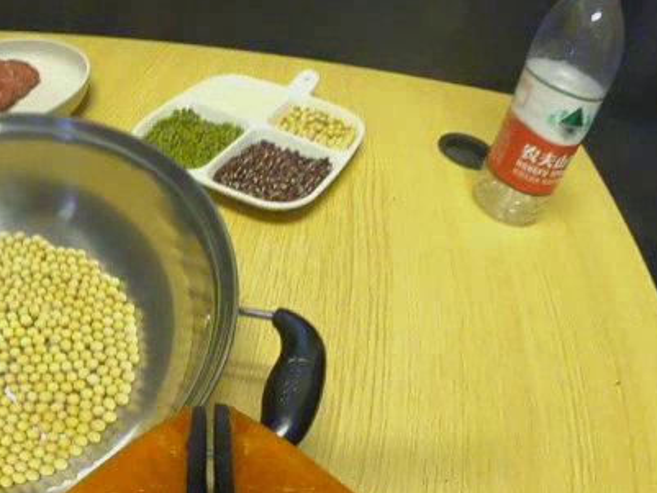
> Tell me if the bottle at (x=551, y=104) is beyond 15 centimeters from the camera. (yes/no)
yes
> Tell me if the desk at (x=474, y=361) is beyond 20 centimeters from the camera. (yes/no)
yes
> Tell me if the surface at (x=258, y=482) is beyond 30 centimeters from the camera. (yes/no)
no
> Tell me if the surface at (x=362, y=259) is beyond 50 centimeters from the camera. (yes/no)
no
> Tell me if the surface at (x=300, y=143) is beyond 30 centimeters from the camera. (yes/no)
yes
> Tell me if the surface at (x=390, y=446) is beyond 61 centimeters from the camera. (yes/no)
no
